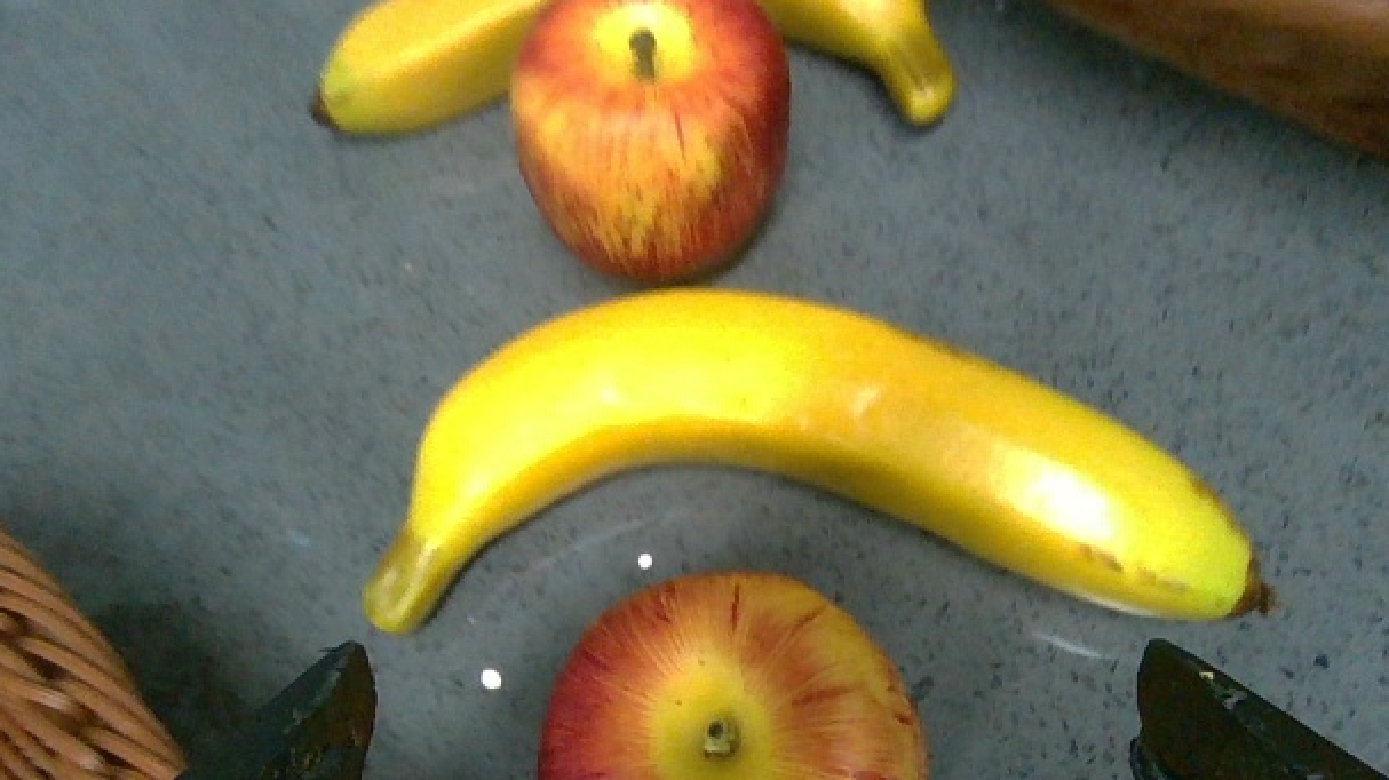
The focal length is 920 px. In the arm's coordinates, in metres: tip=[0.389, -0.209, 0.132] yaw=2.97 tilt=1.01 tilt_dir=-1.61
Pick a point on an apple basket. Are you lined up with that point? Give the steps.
Apple basket: at (44, 739)
Where the gripper would land if lowered straight down: (766, 736)
Gap right in the picture ≈ -0.126 m
Gap up in the picture ≈ 0.001 m
Picture right, in the arm's axes = (cos(yaw), sin(yaw)) = (cos(2.97), sin(2.97)) = (-0.985, 0.171)
Picture up, in the arm's axes = (-sin(yaw), cos(yaw)) = (-0.171, -0.985)
Move = gap right * picture right + gap up * picture up = -0.126 * (-0.985, 0.171) + 0.001 * (-0.171, -0.985) = (0.124, -0.023) m
Target = tip + move = (0.389, -0.209) + (0.124, -0.023) = (0.513, -0.232) m
Length of the move = sqrt(0.124^2 + (-0.023)^2) = 0.126 m
Lined up (within 0.02 m)? 0.126 >= 0.02, so no
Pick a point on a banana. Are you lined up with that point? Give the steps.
Banana: at (827, 396)
Where the gripper would land if lowered straight down: (766, 736)
Gap right in the picture ≈ 0.014 m
Gap up in the picture ≈ 0.073 m
Picture right, in the arm's axes = (cos(yaw), sin(yaw)) = (cos(2.97), sin(2.97)) = (-0.985, 0.171)
Picture up, in the arm's axes = (-sin(yaw), cos(yaw)) = (-0.171, -0.985)
Move = gap right * picture right + gap up * picture up = 0.014 * (-0.985, 0.171) + 0.073 * (-0.171, -0.985) = (-0.026, -0.070) m
Target = tip + move = (0.389, -0.209) + (-0.026, -0.070) = (0.363, -0.279) m
Length of the move = sqrt((-0.026)^2 + (-0.070)^2) = 0.075 m
Lined up (within 0.02 m)? 0.075 >= 0.02, so no
